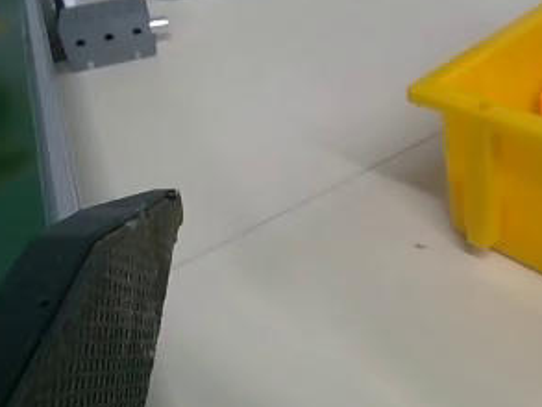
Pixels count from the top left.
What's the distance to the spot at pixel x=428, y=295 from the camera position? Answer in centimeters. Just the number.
29.0

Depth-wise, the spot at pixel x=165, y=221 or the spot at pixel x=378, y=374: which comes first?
spot at pixel x=165, y=221

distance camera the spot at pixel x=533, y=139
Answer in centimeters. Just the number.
24.4

